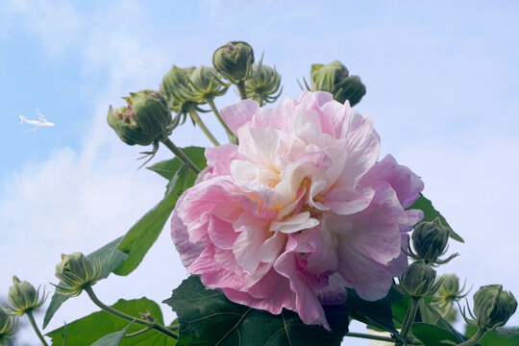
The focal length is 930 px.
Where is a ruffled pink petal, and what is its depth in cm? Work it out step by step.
Pixel: (300, 285)
Edge pixels: (288, 238), (328, 329)
Span in the image = sqrt((328 - 288)^2 + (329 - 238)^2) = 99 px
Actual span: about 3.7 cm
Distance from the camera = focal length * actual span / span in the image = 930 * 3.7 / 99 = 34.8 cm
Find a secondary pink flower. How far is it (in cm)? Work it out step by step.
Pixel: (298, 210)
Edge pixels: (171, 234), (421, 183)
Span in the image = sqrt((421 - 171)^2 + (234 - 183)^2) = 255 px
Actual span: about 9.9 cm
Distance from the camera = focal length * actual span / span in the image = 930 * 9.9 / 255 = 36.1 cm
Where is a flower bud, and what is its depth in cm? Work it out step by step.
Pixel: (141, 118)
Edge pixels: (112, 128), (167, 109)
Span in the image = sqrt((167 - 112)^2 + (128 - 109)^2) = 58 px
Actual span: about 2.7 cm
Distance from the camera = focal length * actual span / span in the image = 930 * 2.7 / 58 = 43.3 cm
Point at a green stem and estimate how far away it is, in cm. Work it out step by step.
Pixel: (129, 317)
Edge pixels: (85, 290), (177, 338)
Span in the image = sqrt((177 - 85)^2 + (338 - 290)^2) = 104 px
Actual span: about 4.8 cm
Distance from the camera = focal length * actual span / span in the image = 930 * 4.8 / 104 = 42.9 cm
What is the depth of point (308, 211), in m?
0.361
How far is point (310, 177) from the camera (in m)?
0.361
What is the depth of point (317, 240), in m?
0.352
